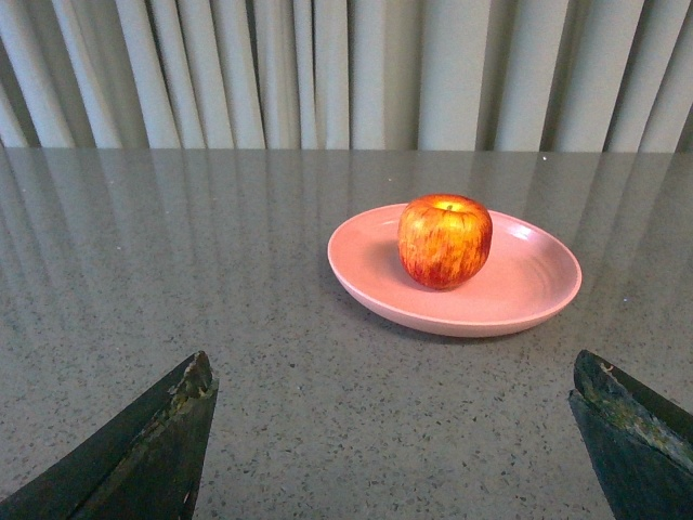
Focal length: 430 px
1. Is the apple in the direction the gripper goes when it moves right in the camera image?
Yes.
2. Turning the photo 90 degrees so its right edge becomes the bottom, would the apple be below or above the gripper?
Below.
